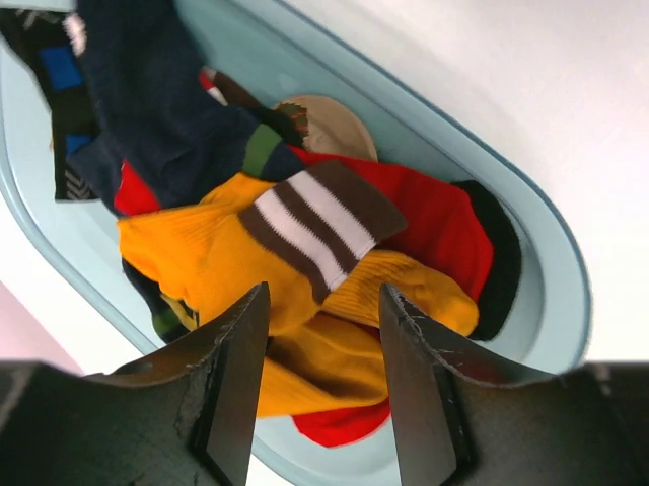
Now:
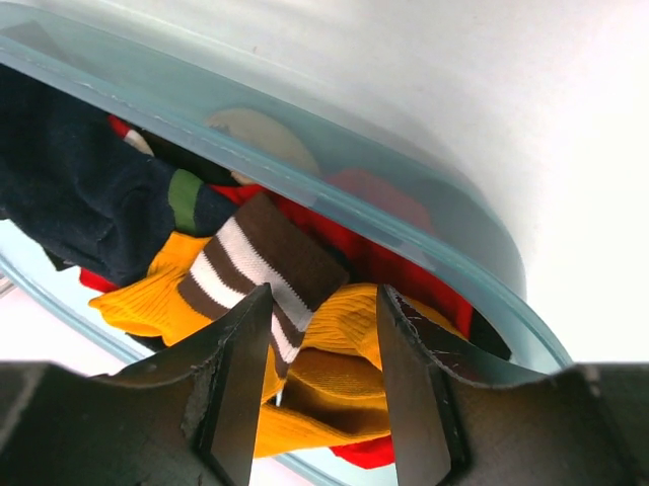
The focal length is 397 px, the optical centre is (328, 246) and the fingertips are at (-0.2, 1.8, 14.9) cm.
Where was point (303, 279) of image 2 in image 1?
[371, 218]
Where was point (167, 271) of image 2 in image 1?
[223, 204]
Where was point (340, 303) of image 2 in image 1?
[369, 266]
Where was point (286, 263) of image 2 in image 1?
[359, 205]
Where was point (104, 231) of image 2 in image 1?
[177, 153]
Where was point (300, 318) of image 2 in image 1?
[361, 246]
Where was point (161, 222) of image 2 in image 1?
[229, 163]
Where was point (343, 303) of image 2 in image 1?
[371, 267]
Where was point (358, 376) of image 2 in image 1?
[362, 338]
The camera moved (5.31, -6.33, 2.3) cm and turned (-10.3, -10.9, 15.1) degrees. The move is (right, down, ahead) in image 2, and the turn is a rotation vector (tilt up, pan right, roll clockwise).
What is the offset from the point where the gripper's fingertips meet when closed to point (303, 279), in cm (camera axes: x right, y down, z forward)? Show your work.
In image 1: (371, 218)
Lens distortion: small
Without the rotation = (371, 218) rotated by (10.3, 10.9, -15.1) degrees = (433, 121)
Disparity in y = 121 − 279 = -158 px
Pixels from centre = 121 − 246 = -125 px
Depth = (focal length × move down − pixels from centre × move ahead) / disparity = (397 × (-6.33) − (-125) × 2.3) / (-158) = (-2513.01 − (-287.5)) / (-158) = -2225.51 / (-158) = 14.1 cm
Right of the camera = (x − centre x) × depth / focal length = (303 − 328) × 14.1 / 397 = -0.9 cm
Down from the camera = (y − centre y) × depth / focal length = (279 − 246) × 14.1 / 397 = 1.2 cm
From the fingertips = (right, down, depth) − fingertips = (-0.9, 1.2, 14.1) − (-0.2, 1.8, 14.9) = (-0.7, -0.6, -0.8) cm
Between the fingers? maybe
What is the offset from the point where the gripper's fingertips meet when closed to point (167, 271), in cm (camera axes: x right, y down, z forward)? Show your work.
In image 1: (223, 204)
Lens distortion: small
Without the rotation = (223, 204) rotated by (10.3, 10.9, -15.1) degrees = (282, 152)
Disparity in y = 152 − 271 = -119 px
Pixels from centre = 152 − 246 = -94 px
Depth = (focal length × move down − pixels from centre × move ahead) / disparity = (397 × (-6.33) − (-94) × 2.3) / (-119) = (-2513.01 − (-216.2)) / (-119) = -2296.81 / (-119) = 19.3 cm
Right of the camera = (x − centre x) × depth / focal length = (167 − 328) × 19.3 / 397 = -7.8 cm
Down from the camera = (y − centre y) × depth / focal length = (271 − 246) × 19.3 / 397 = 1.2 cm
From the fingertips = (right, down, depth) − fingertips = (-7.8, 1.2, 19.3) − (-0.2, 1.8, 14.9) = (-7.6, -0.6, 4.4) cm
Between the fingers? no
